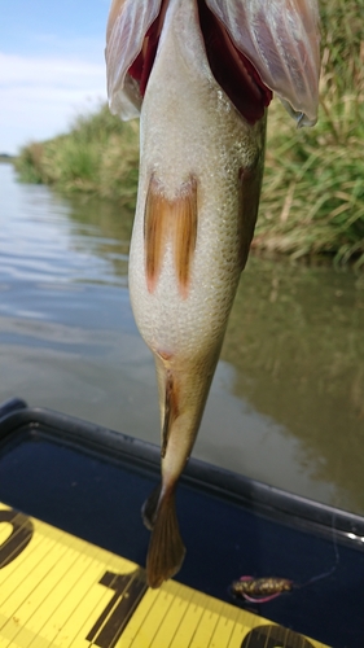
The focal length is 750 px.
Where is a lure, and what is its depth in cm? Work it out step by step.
Location: (261, 589)
Endpoints: (232, 590), (292, 586)
Apparent span = sqrt((292 - 232)^2 + (590 - 586)^2) = 60 px
Physical span: about 5.0 cm
Distance = focal length * physical span / apparent span = 750 * 5.0 / 60 = 62.5 cm
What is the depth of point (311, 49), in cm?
44.5
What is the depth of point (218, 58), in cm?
47.5
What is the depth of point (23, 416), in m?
0.82
